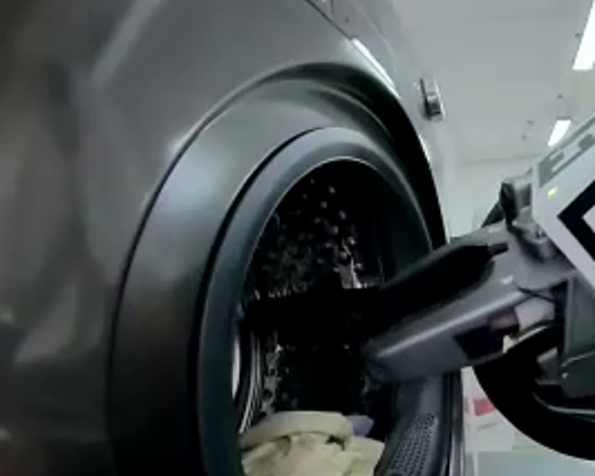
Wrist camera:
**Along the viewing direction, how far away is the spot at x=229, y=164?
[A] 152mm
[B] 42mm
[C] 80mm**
A

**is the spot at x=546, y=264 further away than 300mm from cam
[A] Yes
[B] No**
B

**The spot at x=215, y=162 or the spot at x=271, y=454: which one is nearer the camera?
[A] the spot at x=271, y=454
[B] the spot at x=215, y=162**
B

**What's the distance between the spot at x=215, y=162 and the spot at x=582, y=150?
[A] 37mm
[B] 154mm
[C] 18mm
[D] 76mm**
B

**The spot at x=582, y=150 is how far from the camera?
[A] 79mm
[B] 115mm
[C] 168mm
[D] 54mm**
B

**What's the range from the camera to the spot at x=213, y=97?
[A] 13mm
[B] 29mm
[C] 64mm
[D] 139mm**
D

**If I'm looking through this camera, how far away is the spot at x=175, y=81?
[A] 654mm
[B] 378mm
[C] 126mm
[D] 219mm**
C

